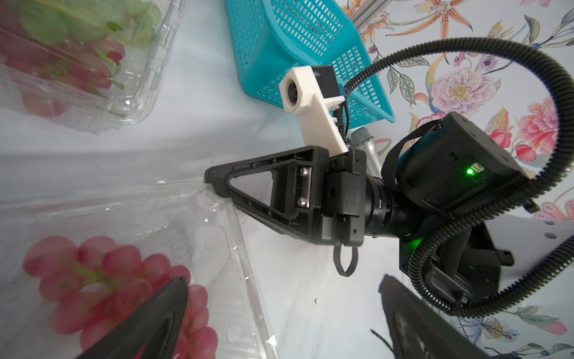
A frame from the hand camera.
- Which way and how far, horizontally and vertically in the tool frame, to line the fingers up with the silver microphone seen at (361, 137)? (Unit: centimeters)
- right: 17.6 centimeters and down: 4.7 centimeters
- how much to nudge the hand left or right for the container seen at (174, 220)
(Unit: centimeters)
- left: 9.3 centimeters
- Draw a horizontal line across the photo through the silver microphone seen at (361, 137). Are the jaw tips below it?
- yes
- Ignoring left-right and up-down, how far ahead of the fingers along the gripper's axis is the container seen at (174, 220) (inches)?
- 2.9 inches
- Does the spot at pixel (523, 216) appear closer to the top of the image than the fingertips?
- yes
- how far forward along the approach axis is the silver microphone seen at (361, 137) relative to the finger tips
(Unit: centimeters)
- 38.1 centimeters
